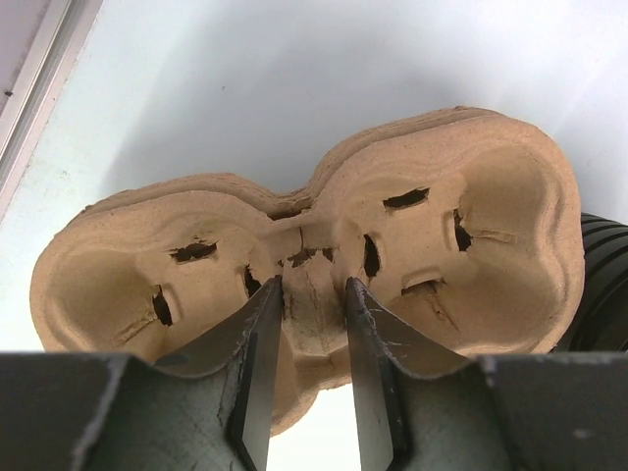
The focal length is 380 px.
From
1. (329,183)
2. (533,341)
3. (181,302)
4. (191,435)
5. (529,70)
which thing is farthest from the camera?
(529,70)

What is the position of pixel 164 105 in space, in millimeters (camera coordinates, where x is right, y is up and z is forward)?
(-79, 69, 197)

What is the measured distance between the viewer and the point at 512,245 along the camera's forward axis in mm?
163

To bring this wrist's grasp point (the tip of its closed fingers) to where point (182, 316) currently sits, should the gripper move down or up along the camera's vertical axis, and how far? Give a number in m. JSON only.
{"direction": "down", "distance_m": 0.020}

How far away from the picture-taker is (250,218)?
141 millimetres

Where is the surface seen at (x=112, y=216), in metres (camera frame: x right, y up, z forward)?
(-0.076, 0.008, 0.141)

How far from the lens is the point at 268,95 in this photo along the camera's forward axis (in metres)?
0.200

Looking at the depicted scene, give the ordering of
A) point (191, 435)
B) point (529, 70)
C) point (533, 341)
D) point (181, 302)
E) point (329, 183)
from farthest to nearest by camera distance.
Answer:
point (529, 70) > point (181, 302) > point (533, 341) > point (329, 183) > point (191, 435)

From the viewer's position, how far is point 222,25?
0.188 meters

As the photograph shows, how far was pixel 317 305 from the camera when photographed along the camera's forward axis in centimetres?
14.3

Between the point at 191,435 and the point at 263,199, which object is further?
the point at 263,199

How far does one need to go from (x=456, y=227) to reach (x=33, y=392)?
172 mm

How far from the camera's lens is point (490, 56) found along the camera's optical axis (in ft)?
0.667

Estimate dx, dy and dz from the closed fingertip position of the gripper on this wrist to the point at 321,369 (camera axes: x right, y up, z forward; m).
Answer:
(0.003, -0.036, 0.007)

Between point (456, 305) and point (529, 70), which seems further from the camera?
point (529, 70)

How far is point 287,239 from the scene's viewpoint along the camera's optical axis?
14.2 cm

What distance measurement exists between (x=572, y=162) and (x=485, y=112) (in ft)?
0.395

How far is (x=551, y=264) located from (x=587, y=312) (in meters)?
0.030

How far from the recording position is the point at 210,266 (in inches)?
6.84

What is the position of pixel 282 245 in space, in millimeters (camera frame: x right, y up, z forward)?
(-13, -3, 142)

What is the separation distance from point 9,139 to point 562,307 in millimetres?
275

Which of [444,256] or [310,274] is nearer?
[310,274]

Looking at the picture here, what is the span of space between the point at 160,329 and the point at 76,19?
15.6 cm

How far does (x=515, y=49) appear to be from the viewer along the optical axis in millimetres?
203

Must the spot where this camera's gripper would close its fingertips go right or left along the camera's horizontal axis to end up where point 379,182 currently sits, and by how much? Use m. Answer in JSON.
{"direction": "right", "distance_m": 0.025}

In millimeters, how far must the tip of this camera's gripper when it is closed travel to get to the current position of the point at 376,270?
43

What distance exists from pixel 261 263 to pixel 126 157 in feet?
0.355
